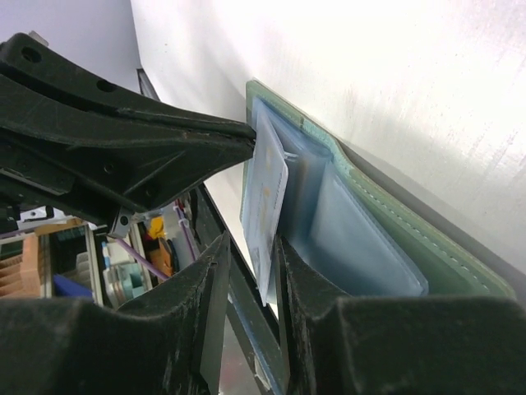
Is 6 cm more than the distance from the fingertips to the green cover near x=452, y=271?
Answer: no
